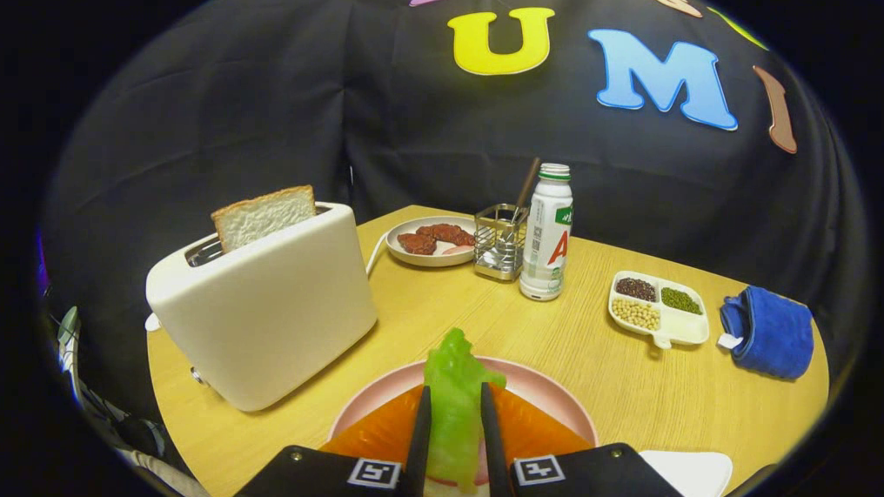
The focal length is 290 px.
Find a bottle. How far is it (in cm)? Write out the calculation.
Position in the image: (547, 233)
Edges: (526, 229), (569, 235)
Apparent size = √((569 - 526)² + (235 - 229)²) = 43 px
True size ≈ 5.5 cm
Depth = focal length · true size / apparent size = 290 · 5.5 / 43 = 37.1 cm
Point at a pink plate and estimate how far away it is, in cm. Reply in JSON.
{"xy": [554, 394], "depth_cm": 22.5}
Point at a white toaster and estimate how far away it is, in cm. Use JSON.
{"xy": [263, 312], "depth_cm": 20.4}
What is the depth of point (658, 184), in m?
0.49
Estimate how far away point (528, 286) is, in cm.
39.8
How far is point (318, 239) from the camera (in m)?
0.24
